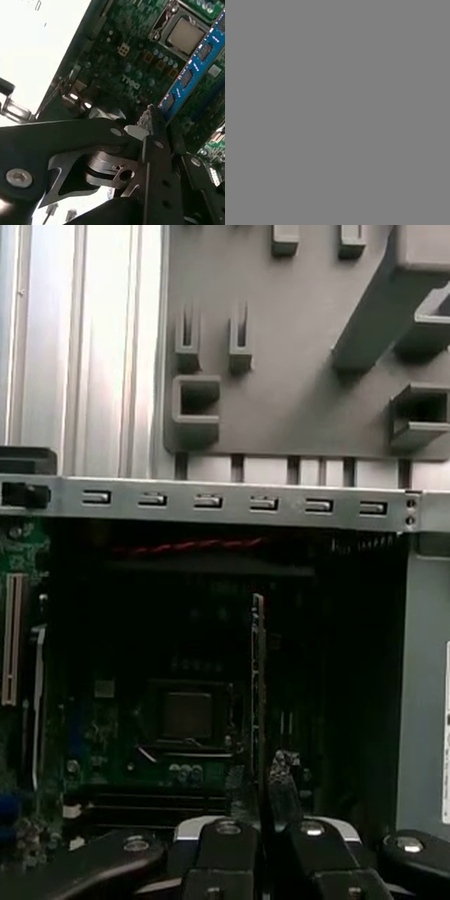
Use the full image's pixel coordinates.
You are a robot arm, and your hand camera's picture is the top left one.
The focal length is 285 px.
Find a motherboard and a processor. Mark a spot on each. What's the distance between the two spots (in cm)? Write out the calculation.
Motherboard: pixel (133, 41), depth ≈ 33.9 cm
Processor: pixel (182, 31), depth ≈ 32.7 cm
Offset across the image ≈ 5.7 cm
Depth offset = 33.9 - 32.7 = 1.2 cm
Straight-line distance = √(offset across the image² + depth offset²) = √(5.7² + 1.2²) = 5.8 cm
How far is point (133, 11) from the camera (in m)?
0.323
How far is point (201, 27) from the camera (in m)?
0.324
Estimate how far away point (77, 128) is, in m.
0.108
